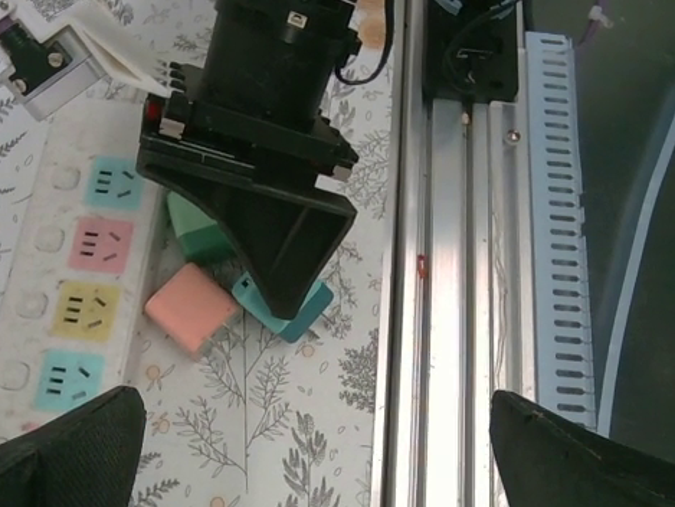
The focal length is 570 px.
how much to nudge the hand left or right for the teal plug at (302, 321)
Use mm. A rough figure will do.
left 7mm
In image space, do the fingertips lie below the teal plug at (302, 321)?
yes
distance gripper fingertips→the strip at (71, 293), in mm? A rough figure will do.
roughly 230mm
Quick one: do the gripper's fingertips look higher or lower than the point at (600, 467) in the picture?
higher
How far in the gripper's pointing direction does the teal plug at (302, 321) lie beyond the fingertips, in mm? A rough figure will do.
roughly 141mm
